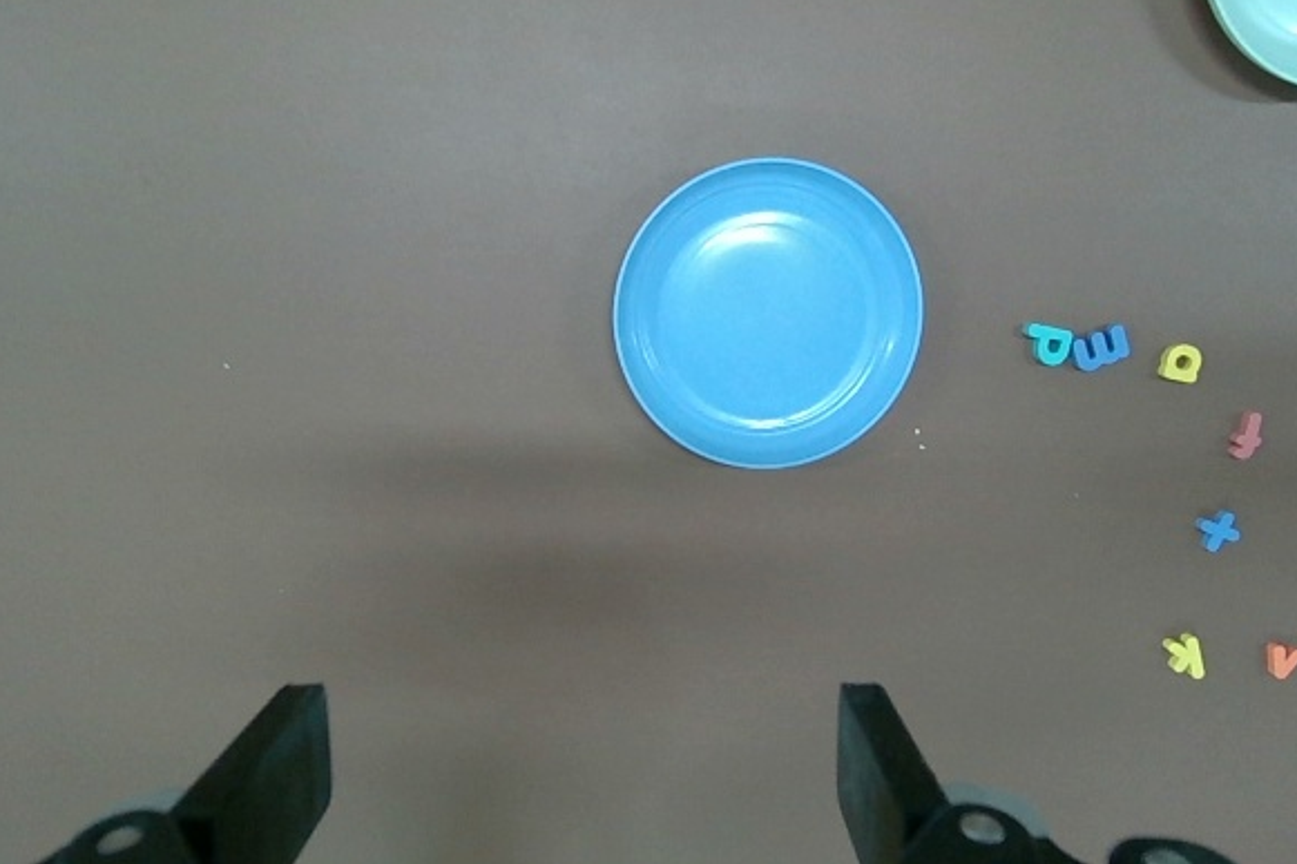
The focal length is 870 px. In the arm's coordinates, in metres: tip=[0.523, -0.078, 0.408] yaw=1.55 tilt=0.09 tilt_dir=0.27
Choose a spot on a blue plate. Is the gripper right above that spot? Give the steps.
Blue plate: pixel (771, 286)
Where the gripper would land: (609, 362)
Error right in the image: about 0.107 m
Error up in the image: about 0.047 m
Image right, in the arm's axes = (cos(yaw), sin(yaw)) = (cos(1.55), sin(1.55)) = (0.021, 1.000)
Image up, in the arm's axes = (-sin(yaw), cos(yaw)) = (-1.000, 0.021)
Move = error right * image right + error up * image up = 0.107 * (0.021, 1.000) + 0.047 * (-1.000, 0.021) = (-0.045, 0.108) m
Goal = tip + move = (0.523, -0.078) + (-0.045, 0.108) = (0.478, 0.030) m
Distance to move = sqrt((-0.045)^2 + 0.108^2) = 0.117 m
Lined up (within 0.02 m)? 0.117 >= 0.02, so no
